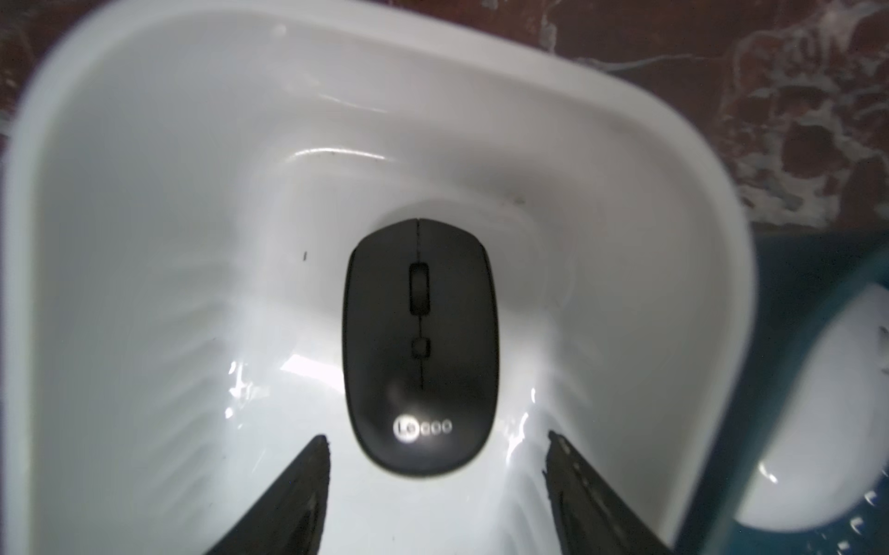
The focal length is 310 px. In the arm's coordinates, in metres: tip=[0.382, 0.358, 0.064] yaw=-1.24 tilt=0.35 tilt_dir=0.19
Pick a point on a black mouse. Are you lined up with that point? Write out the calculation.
Black mouse: at (421, 351)
Going straight down, the gripper lands at: (438, 433)
Gap right in the image ≈ -0.006 m
Gap up in the image ≈ 0.026 m
Image right, in the arm's axes = (cos(yaw), sin(yaw)) = (cos(-1.24), sin(-1.24)) = (0.325, -0.946)
Image up, in the arm's axes = (-sin(yaw), cos(yaw)) = (0.946, 0.325)
Move = gap right * image right + gap up * image up = -0.006 * (0.325, -0.946) + 0.026 * (0.946, 0.325) = (0.023, 0.014) m
Target = tip + move = (0.382, 0.358) + (0.023, 0.014) = (0.405, 0.372) m
Length of the move = sqrt(0.023^2 + 0.014^2) = 0.027 m
Lined up (within 0.02 m)? 0.027 >= 0.02, so no
